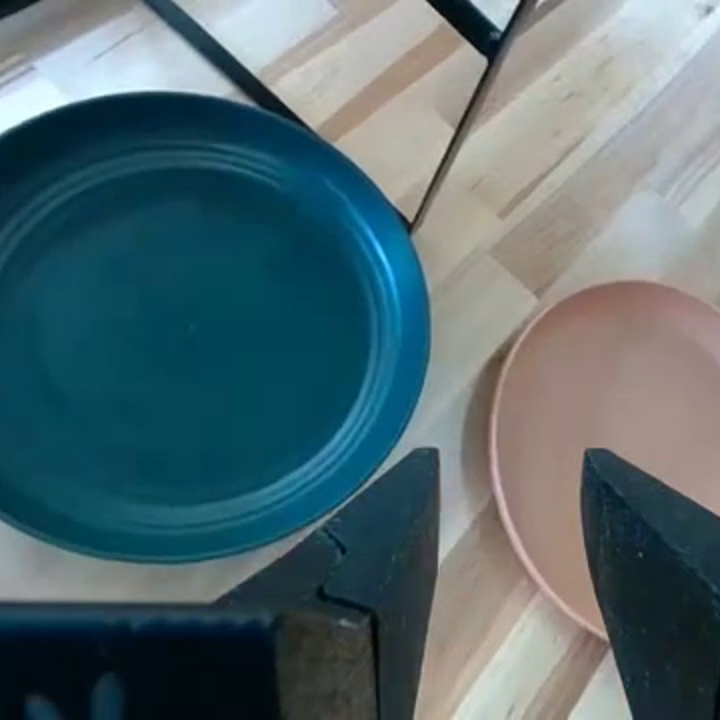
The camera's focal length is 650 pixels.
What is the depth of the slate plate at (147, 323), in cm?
27.0
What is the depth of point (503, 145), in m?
0.372
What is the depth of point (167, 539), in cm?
24.0
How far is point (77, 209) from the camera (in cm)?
27.1
